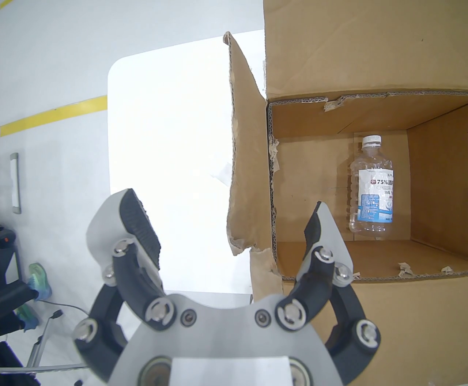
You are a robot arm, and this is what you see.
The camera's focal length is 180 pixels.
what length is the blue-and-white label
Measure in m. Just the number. 0.091
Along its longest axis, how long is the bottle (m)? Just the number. 0.183
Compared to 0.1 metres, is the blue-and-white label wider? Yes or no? no
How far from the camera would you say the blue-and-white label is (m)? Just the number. 0.290
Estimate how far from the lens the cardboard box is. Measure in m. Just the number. 0.195
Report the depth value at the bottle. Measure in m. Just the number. 0.291
